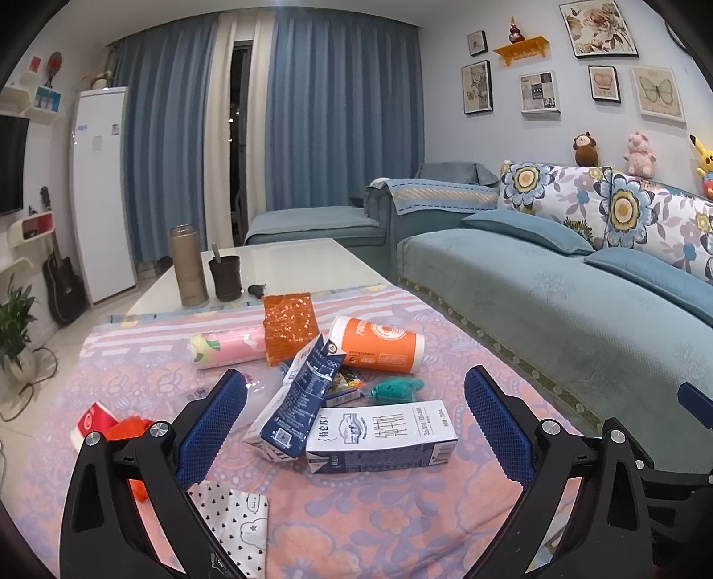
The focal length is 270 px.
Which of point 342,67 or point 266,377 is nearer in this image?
point 266,377

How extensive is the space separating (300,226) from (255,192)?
1083 millimetres

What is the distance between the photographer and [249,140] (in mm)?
1915

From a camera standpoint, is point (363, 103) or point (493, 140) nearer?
point (493, 140)

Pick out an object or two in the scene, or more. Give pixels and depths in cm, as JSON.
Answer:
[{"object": "pink-clothed worktop", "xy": [401, 525], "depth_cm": 16.0}, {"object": "white milk carton", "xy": [381, 438], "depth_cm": 21.5}]

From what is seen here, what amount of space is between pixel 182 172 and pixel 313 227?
56.65 inches

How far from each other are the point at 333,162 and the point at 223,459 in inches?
93.96

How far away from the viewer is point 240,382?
10.1cm

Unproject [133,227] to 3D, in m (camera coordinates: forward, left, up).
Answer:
(1.739, 1.916, 0.584)

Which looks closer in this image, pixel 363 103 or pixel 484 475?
pixel 484 475

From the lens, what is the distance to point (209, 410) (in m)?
0.077

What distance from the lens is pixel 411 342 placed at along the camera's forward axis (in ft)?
1.080

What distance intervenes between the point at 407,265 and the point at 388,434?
42.01 inches

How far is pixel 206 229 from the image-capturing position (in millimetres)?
2011

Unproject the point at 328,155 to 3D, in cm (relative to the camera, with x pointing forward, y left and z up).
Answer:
(216.4, 24.1, 121.5)

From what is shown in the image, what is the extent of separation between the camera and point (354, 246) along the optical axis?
1418mm

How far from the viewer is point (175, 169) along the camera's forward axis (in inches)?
68.40

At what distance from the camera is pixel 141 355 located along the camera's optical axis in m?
0.359
